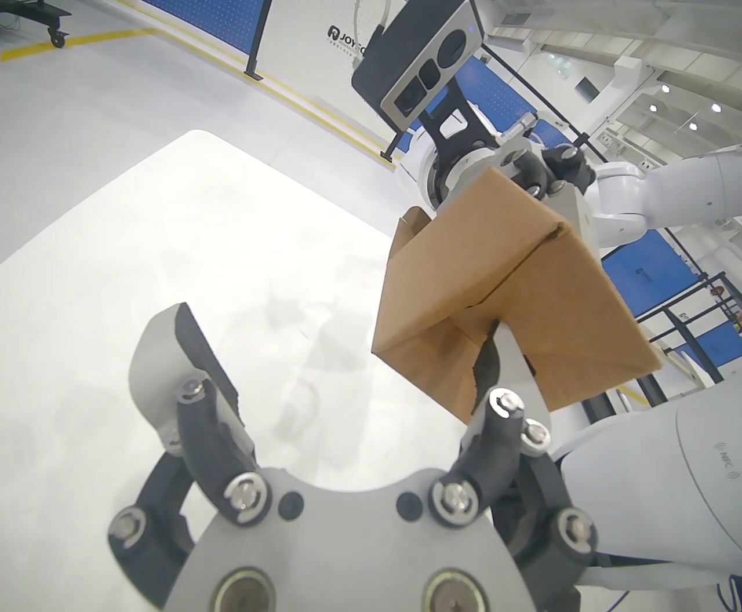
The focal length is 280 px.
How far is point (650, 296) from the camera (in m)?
3.346
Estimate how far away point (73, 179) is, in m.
0.981
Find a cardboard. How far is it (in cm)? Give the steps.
Pixel: (495, 254)
Endpoints: (397, 371), (591, 254)
Apparent size = sqrt((591 - 397)^2 + (371 - 254)^2) = 227 px
True size: about 7.8 cm
Distance from the camera = focal length * true size / apparent size = 280 * 7.8 / 227 = 9.6 cm
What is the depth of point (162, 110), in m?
1.497
